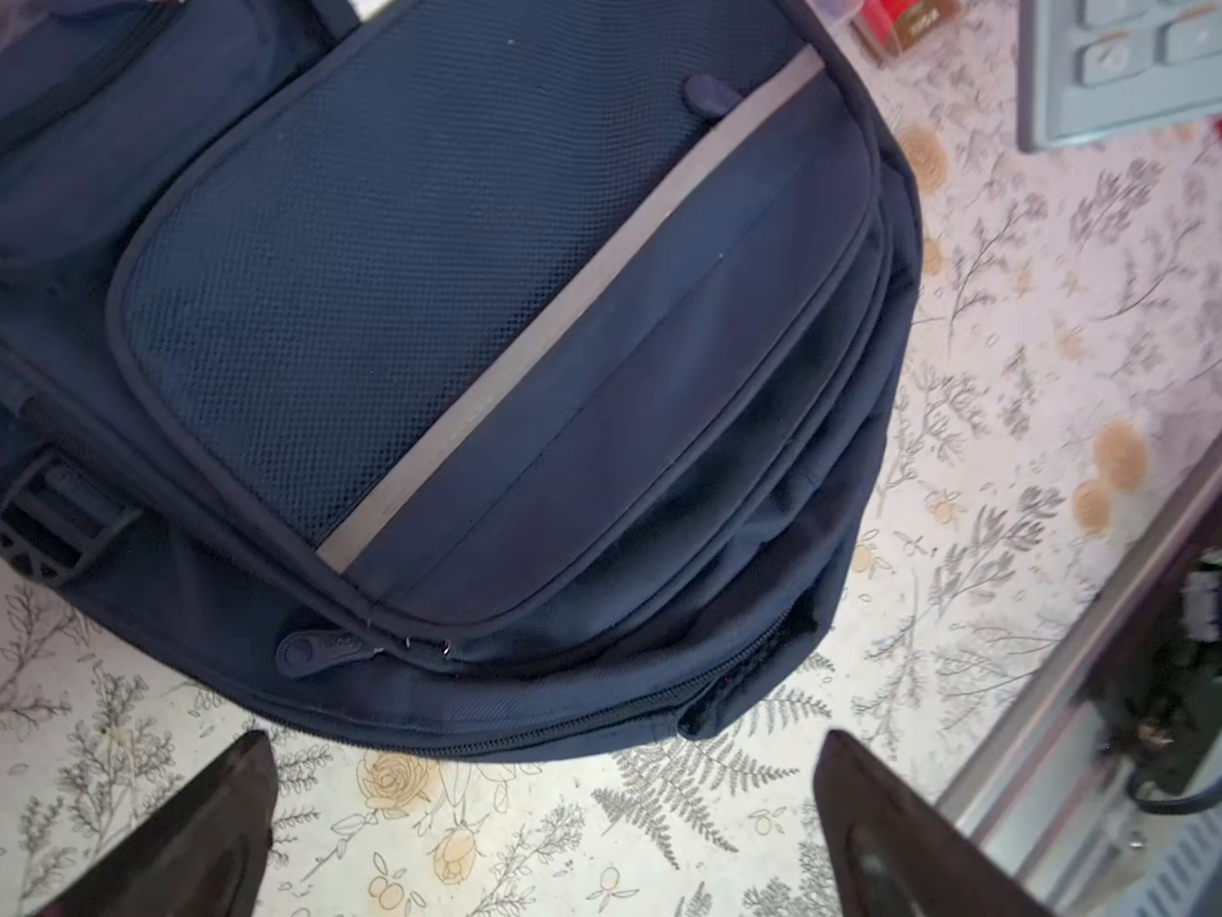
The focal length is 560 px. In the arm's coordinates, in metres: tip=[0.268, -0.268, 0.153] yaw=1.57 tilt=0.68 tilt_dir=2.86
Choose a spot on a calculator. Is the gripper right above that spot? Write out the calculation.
Calculator: pixel (1187, 10)
Spot straight below the gripper: (487, 665)
Offset right in the image: about 0.127 m
Offset up in the image: about 0.132 m
Image right, in the arm's axes = (cos(yaw), sin(yaw)) = (cos(1.57), sin(1.57)) = (0.001, 1.000)
Image up, in the arm's axes = (-sin(yaw), cos(yaw)) = (-1.000, 0.001)
Move = offset right * image right + offset up * image up = 0.127 * (0.001, 1.000) + 0.132 * (-1.000, 0.001) = (-0.132, 0.127) m
Target = tip + move = (0.268, -0.268) + (-0.132, 0.127) = (0.136, -0.141) m
Distance to move = sqrt((-0.132)^2 + 0.127^2) = 0.183 m
Lined up (within 0.02 m)? 0.183 >= 0.02, so no
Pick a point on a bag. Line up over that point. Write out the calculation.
Bag: pixel (385, 343)
Spot straight below the gripper: (487, 665)
Offset right in the image: about -0.033 m
Offset up in the image: about 0.091 m
Image right, in the arm's axes = (cos(yaw), sin(yaw)) = (cos(1.57), sin(1.57)) = (0.001, 1.000)
Image up, in the arm's axes = (-sin(yaw), cos(yaw)) = (-1.000, 0.001)
Move = offset right * image right + offset up * image up = -0.033 * (0.001, 1.000) + 0.091 * (-1.000, 0.001) = (-0.091, -0.033) m
Target = tip + move = (0.268, -0.268) + (-0.091, -0.033) = (0.177, -0.301) m
Distance to move = sqrt((-0.091)^2 + (-0.033)^2) = 0.097 m
Lined up before the move (within 0.02 m)? 0.097 >= 0.02, so no
